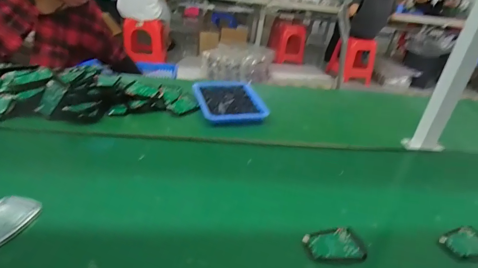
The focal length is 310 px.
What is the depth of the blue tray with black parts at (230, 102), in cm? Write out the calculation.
Edges: (198, 104), (264, 102)
Real size ~ 19.0 cm
Size in the image = sqrt((264 - 198)**2 + (104 - 102)**2) = 66 px
Depth = focal length * real size / size in the image = 310 * 19.0 / 66 = 89.2 cm
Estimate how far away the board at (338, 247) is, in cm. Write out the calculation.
Edges: (303, 245), (365, 245)
Real size ~ 10.2 cm
Size in the image = 365 - 303 = 62 px
Depth = focal length * real size / size in the image = 310 * 10.2 / 62 = 51.0 cm
